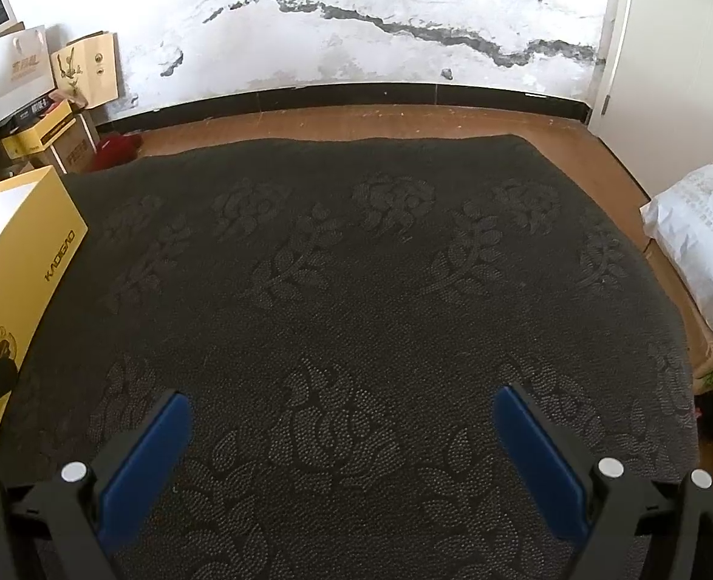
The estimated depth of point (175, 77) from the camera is 134.2 centimetres.
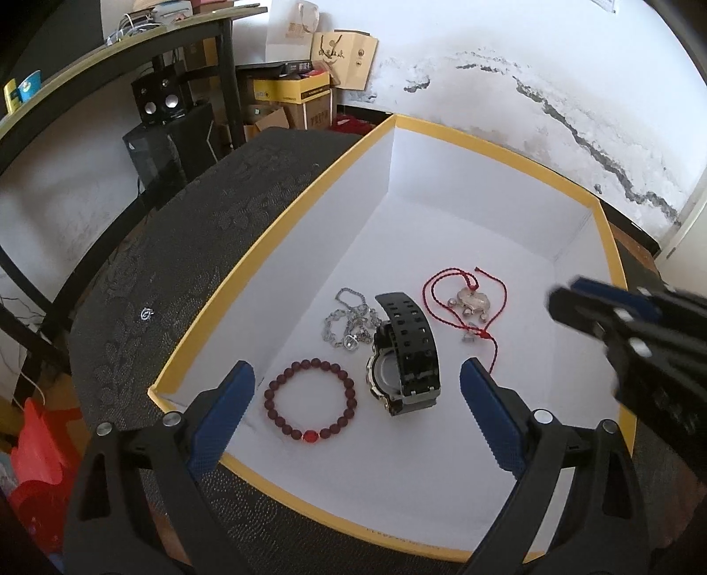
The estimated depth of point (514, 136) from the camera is 113.3 centimetres.
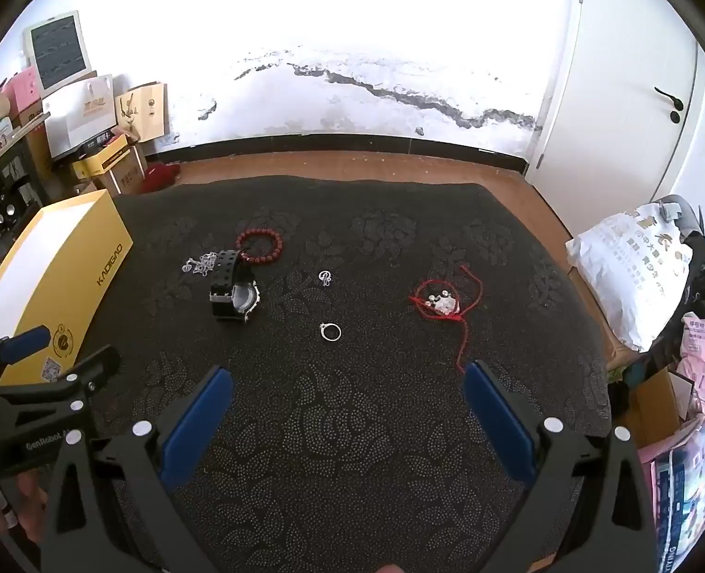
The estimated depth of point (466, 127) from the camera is 138.6 centimetres.
